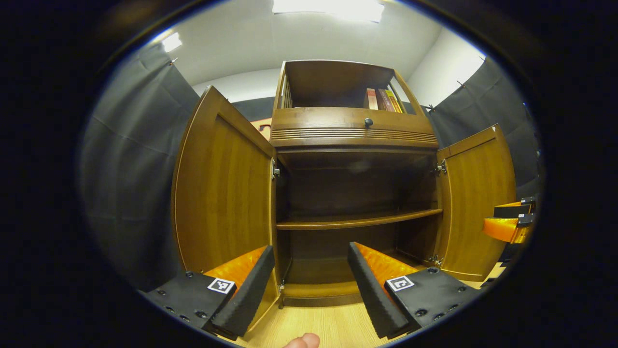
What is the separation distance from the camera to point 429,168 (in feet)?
1.422

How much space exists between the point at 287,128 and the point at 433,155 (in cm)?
50.4

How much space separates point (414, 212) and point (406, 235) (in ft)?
0.919

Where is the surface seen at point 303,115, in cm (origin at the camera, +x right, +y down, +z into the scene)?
(-1.0, -20.4, 42.6)

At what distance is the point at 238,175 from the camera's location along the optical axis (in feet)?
0.776

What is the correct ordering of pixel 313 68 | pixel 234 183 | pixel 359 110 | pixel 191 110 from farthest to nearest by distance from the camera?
1. pixel 191 110
2. pixel 313 68
3. pixel 359 110
4. pixel 234 183

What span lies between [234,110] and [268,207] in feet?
0.816

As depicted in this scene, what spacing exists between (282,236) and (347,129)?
0.434 meters

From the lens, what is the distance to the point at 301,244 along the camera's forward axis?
683 millimetres

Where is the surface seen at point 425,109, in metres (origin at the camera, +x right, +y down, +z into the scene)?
(1.139, -0.732, 1.037)

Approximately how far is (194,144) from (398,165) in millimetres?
689

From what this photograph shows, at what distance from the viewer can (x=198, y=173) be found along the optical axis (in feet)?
0.470

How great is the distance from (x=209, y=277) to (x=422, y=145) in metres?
0.575

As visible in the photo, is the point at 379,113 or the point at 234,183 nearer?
the point at 234,183

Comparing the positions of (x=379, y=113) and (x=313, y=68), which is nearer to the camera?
(x=379, y=113)

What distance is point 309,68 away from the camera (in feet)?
1.976

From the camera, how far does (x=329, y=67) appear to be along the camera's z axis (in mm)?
588

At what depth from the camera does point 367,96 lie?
0.623m

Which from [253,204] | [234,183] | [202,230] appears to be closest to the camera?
[202,230]

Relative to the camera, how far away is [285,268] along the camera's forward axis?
1.516 feet

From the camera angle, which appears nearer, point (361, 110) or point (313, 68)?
point (361, 110)

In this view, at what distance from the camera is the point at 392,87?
1.998ft

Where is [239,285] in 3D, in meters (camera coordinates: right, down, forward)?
(-0.042, 0.076, 0.066)
